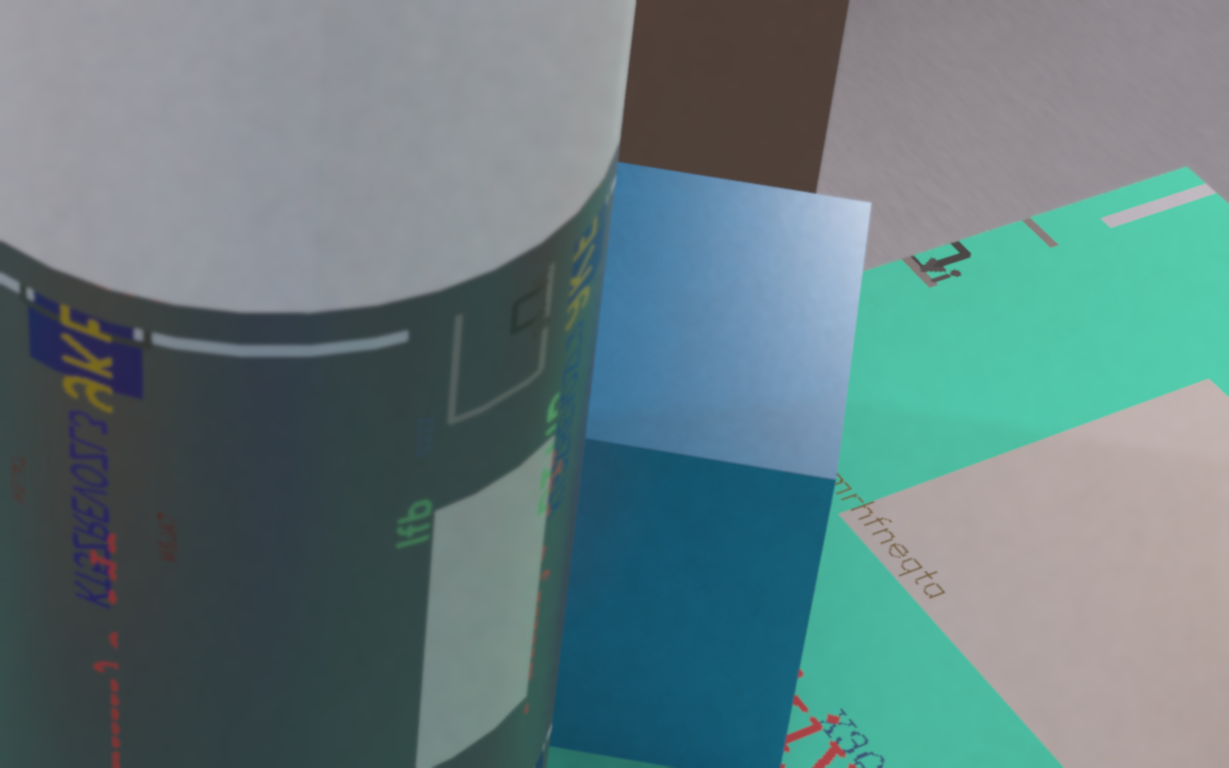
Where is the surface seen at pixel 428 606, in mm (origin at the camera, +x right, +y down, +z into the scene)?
(-20, 24, 332)

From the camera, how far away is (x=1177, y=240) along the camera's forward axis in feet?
1.859

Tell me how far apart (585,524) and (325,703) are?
3.84 inches

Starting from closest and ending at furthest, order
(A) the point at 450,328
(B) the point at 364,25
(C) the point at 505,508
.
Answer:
(B) the point at 364,25
(A) the point at 450,328
(C) the point at 505,508

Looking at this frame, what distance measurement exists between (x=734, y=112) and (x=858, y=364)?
6.86 inches

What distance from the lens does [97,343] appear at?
302mm

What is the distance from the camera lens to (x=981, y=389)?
0.529 meters

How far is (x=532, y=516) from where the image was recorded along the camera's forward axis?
1.109ft

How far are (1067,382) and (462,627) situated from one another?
21.9 centimetres

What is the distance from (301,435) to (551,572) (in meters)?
0.054

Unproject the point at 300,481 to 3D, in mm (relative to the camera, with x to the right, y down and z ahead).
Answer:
(-32, 10, 312)

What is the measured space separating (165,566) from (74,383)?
2.4 centimetres

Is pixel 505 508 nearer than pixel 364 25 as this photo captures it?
No

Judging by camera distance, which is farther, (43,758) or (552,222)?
(43,758)

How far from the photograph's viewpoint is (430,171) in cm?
29.1

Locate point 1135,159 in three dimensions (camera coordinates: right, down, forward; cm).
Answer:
(36.0, -15.5, 210.7)

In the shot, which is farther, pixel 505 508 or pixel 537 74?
pixel 505 508

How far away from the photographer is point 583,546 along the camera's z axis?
430mm

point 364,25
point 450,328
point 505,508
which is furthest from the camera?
point 505,508

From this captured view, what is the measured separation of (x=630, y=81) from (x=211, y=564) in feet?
1.196

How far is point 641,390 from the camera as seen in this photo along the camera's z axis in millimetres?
425

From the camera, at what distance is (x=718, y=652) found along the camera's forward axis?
1.444 ft

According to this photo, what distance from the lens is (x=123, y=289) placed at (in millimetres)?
296
